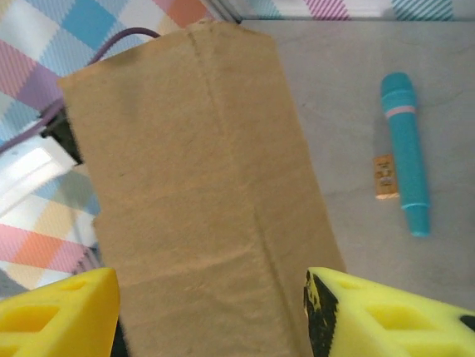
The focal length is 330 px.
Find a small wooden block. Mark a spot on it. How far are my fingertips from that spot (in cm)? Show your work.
Where the fingertips would meet: pixel (210, 285), depth ≈ 9.3 cm
Small wooden block: pixel (384, 164), depth ≈ 46.1 cm
Ahead = object depth - fingertip depth = 46.1 - 9.3 = 36.8 cm
Right of the fingertips ≈ 25.2 cm
Down from the fingertips ≈ -3.1 cm
Straight-line distance = sqrt(ahead^2 + right^2 + down^2) = sqrt(36.8^2 + 25.2^2 + (-3.1)^2) = 44.7 cm
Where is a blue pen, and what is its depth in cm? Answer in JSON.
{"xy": [398, 97], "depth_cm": 45.5}
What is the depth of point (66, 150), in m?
0.369
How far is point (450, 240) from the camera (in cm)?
38.8
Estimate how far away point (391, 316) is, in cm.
7.1
